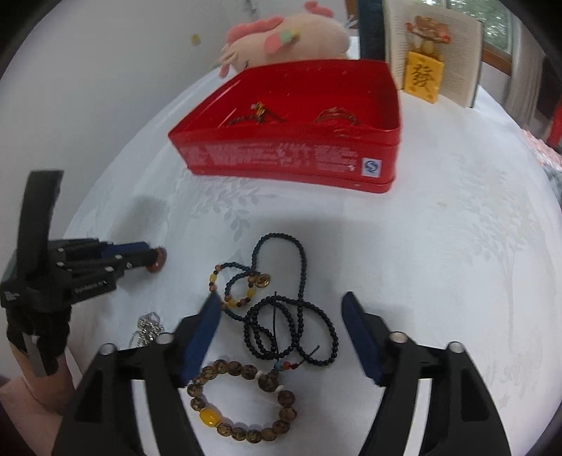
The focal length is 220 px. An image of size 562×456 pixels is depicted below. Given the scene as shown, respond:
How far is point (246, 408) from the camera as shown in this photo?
0.117 meters

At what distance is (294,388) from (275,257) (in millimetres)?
102

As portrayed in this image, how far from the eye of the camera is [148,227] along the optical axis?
0.773 feet

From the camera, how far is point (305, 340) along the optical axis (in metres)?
0.136

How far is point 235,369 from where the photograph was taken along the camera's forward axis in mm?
128

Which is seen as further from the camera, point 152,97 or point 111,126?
point 152,97

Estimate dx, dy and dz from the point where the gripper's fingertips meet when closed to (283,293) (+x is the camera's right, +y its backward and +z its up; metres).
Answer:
(0.002, -0.029, -0.004)

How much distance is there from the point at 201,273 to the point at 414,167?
0.239m

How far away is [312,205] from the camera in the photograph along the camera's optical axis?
19.2 centimetres

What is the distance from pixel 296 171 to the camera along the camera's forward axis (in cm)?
19.8

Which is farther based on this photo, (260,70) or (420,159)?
(260,70)

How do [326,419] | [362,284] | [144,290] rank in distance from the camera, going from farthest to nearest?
[144,290]
[362,284]
[326,419]

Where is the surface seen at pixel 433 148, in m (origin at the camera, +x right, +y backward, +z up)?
(0.187, -0.197, 0.111)

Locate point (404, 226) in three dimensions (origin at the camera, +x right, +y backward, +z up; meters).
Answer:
(0.104, -0.160, 0.011)

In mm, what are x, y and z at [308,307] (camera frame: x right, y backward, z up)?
(20, -145, -48)

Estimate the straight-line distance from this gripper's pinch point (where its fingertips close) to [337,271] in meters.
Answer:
0.051

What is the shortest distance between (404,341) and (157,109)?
54.49 inches

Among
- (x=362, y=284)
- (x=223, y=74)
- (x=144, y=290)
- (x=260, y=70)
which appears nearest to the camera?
(x=362, y=284)

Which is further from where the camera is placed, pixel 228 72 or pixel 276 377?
pixel 228 72

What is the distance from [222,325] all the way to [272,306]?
1.71 inches

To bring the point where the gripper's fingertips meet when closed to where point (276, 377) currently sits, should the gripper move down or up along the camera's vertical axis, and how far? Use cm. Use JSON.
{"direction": "down", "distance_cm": 5.6}

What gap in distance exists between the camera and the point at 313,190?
20.1cm

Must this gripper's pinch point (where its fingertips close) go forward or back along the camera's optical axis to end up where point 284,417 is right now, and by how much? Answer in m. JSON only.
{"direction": "back", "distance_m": 0.026}

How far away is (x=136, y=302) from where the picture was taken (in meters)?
0.185

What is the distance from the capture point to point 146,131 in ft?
1.478

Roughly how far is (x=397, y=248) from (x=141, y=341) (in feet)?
0.811

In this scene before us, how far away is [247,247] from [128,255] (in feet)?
0.389
